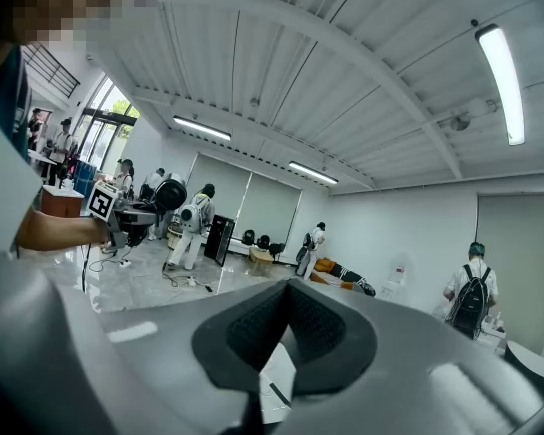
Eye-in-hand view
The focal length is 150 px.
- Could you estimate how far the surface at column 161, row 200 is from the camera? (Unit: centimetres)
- The surface at column 161, row 200 sits about 31.2 centimetres away.
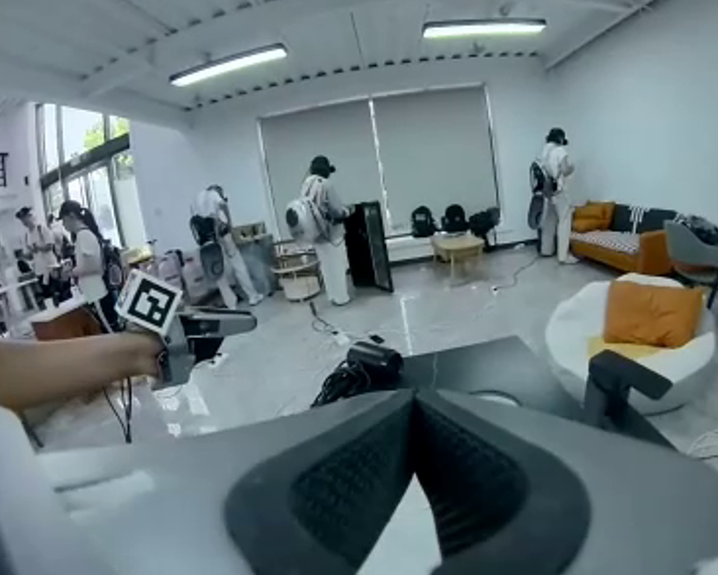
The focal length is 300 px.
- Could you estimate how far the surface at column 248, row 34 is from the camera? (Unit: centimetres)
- The surface at column 248, row 34 sits about 204.4 centimetres away.
